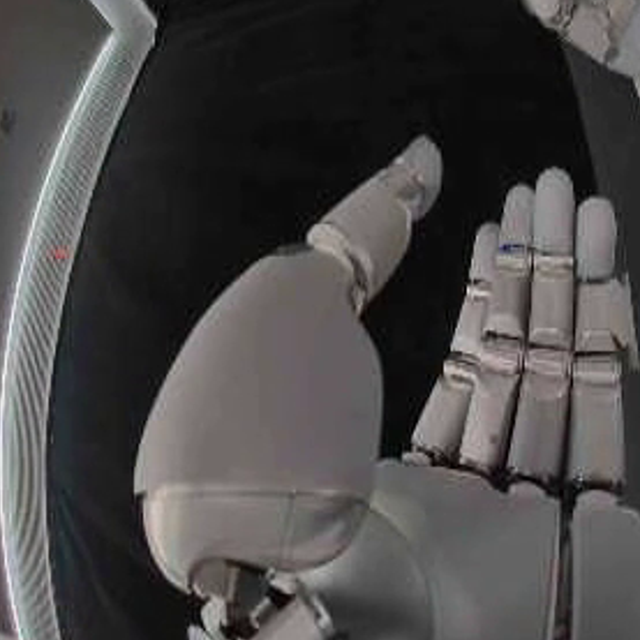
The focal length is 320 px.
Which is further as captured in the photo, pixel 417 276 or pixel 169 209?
pixel 169 209

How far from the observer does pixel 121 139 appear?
1284mm

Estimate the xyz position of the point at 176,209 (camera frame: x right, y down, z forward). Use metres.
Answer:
(-0.477, -0.274, 0.960)

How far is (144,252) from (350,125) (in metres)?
0.740

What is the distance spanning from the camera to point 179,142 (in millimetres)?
1053

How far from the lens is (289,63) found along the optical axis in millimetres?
913

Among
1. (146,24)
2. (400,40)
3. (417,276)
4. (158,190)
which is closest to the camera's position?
(417,276)

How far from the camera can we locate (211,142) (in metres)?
0.972

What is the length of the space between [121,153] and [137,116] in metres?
0.170

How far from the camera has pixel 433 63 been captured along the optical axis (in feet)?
2.279

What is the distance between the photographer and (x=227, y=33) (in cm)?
113.3

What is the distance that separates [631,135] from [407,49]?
2.404 ft

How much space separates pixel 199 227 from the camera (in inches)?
35.19

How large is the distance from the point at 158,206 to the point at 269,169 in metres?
0.457

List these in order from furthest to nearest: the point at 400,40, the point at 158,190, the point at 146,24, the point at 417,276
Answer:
1. the point at 146,24
2. the point at 158,190
3. the point at 400,40
4. the point at 417,276

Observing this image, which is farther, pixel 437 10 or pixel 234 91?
pixel 234 91

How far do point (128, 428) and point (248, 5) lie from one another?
55.42 inches

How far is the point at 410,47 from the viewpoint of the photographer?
2.421ft

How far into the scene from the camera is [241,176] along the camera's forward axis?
0.874 metres

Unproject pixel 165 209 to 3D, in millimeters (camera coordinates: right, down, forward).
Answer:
(-534, -282, 986)

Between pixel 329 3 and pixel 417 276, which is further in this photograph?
pixel 329 3

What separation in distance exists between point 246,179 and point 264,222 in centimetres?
15.3

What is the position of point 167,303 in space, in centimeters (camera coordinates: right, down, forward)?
(-45.0, -3.0, 88.1)
